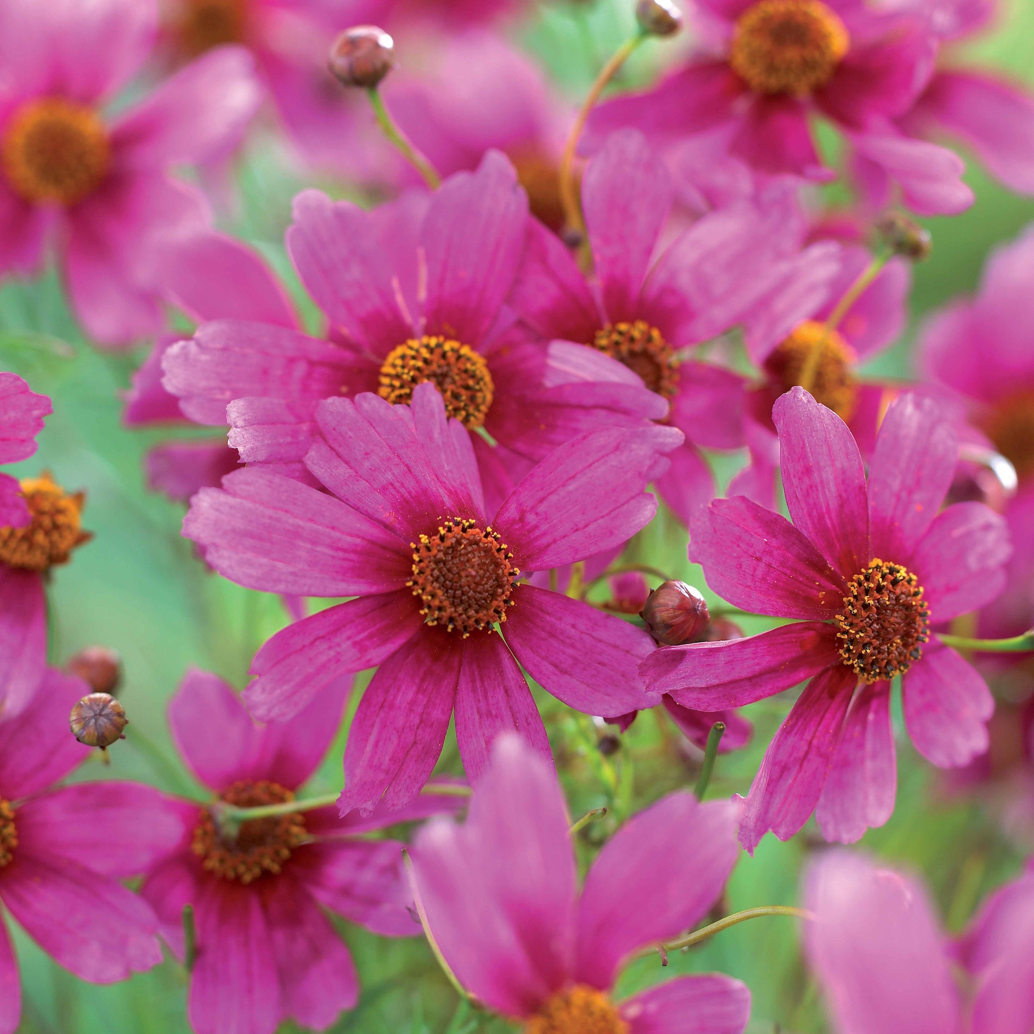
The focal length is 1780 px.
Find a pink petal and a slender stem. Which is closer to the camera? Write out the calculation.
Pink petal: at (503, 883), depth ≈ 14.5 cm
Slender stem: at (578, 128), depth ≈ 19.8 cm
Comparison: 14.5 < 19.8
Closer to the camera: pink petal
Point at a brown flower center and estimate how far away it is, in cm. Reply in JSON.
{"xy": [883, 621], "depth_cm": 17.4}
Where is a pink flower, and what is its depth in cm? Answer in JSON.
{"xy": [407, 334], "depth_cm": 18.9}
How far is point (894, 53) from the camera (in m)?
0.217
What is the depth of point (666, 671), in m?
0.165
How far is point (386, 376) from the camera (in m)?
0.186
